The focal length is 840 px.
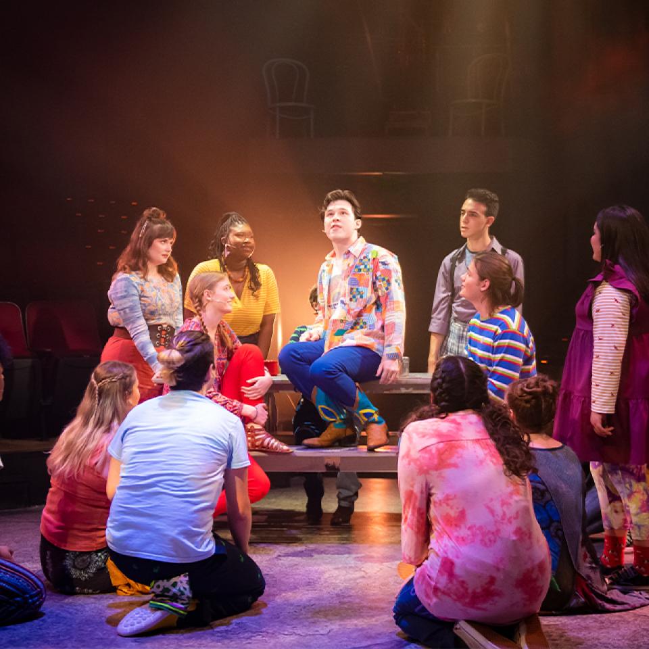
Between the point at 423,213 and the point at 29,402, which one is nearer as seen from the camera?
the point at 29,402

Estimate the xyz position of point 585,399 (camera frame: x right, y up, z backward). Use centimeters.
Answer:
(105, -30, -338)

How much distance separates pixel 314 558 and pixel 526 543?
1517mm

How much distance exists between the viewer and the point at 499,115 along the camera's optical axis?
8.05 meters

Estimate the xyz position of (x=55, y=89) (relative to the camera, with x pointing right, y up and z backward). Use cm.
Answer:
(-234, 204, -732)

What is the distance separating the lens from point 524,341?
3.70 metres

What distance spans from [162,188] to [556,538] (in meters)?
5.42

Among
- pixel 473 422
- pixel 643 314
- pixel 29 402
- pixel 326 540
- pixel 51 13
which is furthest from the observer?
pixel 51 13

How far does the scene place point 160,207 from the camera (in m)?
7.41

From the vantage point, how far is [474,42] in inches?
338

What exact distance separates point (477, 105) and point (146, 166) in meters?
3.18

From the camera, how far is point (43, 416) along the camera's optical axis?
5664mm

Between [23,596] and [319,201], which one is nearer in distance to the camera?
[23,596]

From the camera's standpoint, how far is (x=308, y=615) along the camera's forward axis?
2.96 metres

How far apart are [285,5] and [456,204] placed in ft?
8.55

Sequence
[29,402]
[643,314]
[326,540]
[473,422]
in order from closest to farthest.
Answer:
[473,422]
[643,314]
[326,540]
[29,402]

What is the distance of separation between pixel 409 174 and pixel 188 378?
16.6 feet

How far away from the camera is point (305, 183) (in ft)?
24.5

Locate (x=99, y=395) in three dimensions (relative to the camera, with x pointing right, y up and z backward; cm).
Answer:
(-88, -28, -327)

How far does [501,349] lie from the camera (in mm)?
3658

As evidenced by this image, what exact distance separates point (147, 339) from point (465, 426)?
2.10 m

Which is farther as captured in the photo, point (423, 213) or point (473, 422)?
point (423, 213)

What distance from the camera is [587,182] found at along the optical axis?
6949 millimetres
